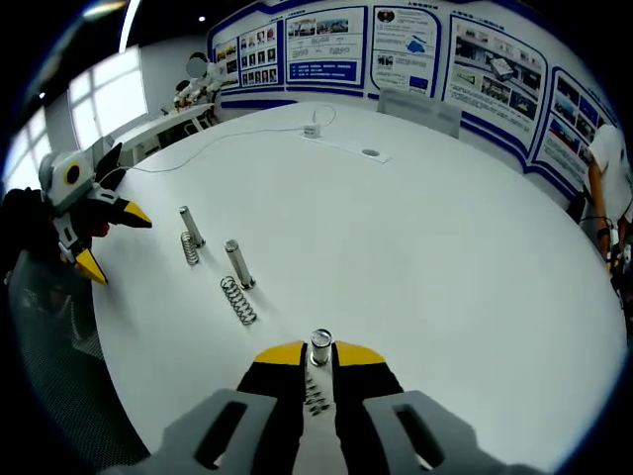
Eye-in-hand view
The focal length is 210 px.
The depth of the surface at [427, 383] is 130 millimetres.
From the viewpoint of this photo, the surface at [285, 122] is 627 millimetres away.
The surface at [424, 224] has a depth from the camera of 267 millimetres.
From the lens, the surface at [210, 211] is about 280 millimetres away.
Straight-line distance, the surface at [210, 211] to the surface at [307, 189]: 153 millimetres.
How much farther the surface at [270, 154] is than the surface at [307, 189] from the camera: 101 millimetres.
